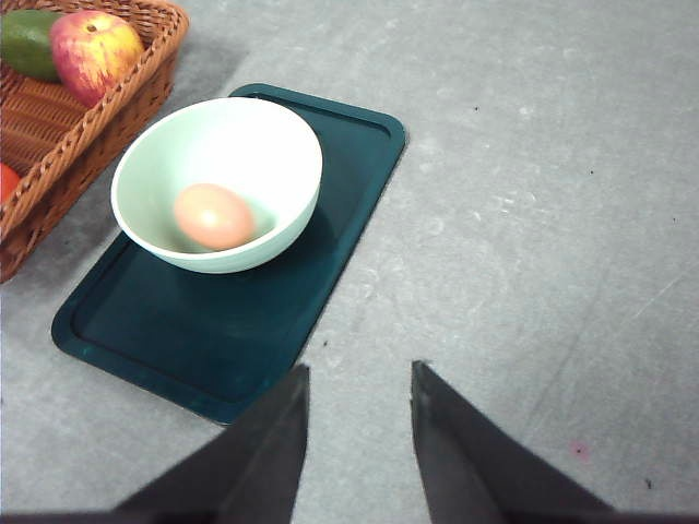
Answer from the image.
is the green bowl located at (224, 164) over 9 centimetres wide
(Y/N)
Y
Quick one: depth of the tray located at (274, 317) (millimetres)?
Maybe 325 millimetres.
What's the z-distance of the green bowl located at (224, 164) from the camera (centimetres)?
36.4 centimetres from the camera.
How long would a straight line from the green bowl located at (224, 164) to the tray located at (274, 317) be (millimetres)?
Just about 123 millimetres.
